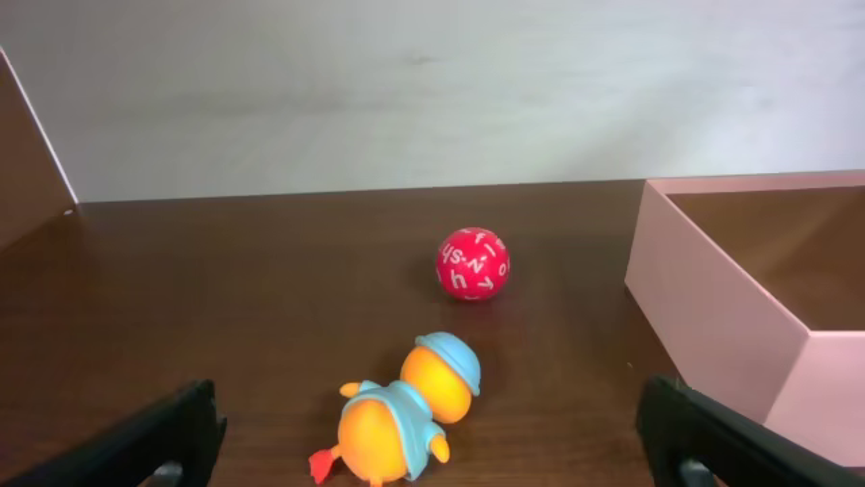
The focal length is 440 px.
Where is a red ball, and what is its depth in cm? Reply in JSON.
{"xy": [473, 263], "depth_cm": 37.0}
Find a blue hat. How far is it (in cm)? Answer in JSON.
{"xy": [449, 346], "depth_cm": 28.7}
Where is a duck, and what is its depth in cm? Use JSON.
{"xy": [388, 432], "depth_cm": 23.8}
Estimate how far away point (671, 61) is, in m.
0.554
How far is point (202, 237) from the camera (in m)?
0.545
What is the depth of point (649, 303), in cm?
37.2
